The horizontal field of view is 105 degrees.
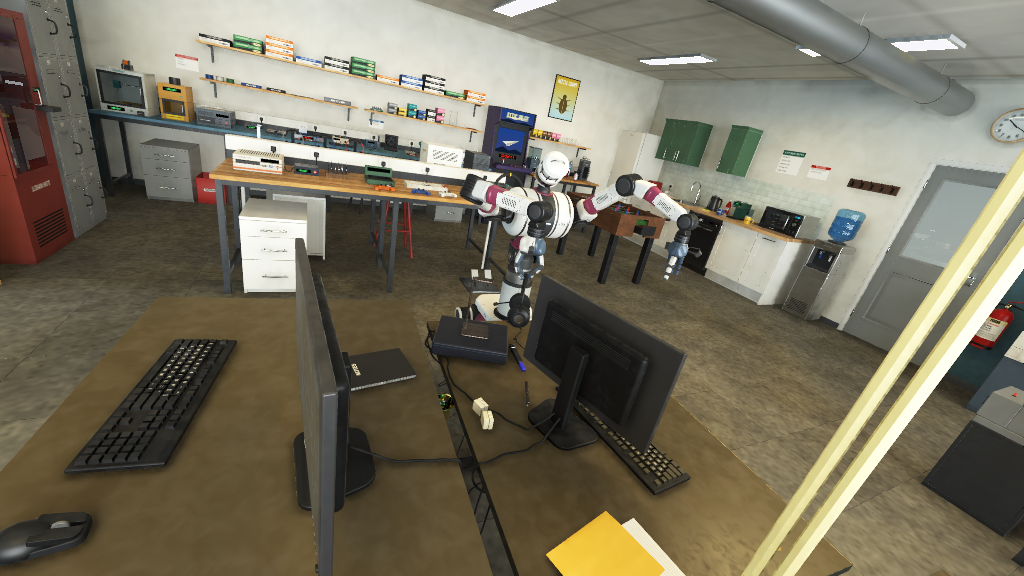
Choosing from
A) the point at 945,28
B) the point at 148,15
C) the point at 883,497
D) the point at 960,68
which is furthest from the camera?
the point at 148,15

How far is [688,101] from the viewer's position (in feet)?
22.512

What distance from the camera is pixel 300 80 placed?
202.01 inches

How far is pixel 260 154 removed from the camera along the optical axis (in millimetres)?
2925

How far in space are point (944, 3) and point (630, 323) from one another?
3.596 metres

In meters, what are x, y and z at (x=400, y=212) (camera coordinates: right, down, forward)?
(-1.704, -1.154, 6.079)

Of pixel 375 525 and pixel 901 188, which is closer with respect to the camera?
pixel 375 525

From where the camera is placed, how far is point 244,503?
2.396 feet

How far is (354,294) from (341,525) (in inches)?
110.72

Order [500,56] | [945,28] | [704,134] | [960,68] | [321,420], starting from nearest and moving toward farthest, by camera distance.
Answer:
[321,420] < [945,28] < [960,68] < [500,56] < [704,134]

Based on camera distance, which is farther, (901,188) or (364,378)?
(901,188)

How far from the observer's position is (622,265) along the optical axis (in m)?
5.716

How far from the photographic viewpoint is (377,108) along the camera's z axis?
5.484 meters

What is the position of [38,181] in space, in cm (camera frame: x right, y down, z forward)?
(-337.6, -75.9, 283.5)

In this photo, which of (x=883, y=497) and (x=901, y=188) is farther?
(x=901, y=188)

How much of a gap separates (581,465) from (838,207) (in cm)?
562.9

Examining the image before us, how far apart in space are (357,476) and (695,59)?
6.174 metres

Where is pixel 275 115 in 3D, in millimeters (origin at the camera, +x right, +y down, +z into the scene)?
(-3079, -2245, 5177)

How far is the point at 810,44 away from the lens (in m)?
2.843

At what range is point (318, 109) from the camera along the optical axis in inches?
210.27

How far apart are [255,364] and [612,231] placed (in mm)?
4009

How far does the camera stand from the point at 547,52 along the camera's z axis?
246.39 inches

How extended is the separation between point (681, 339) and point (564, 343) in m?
2.986
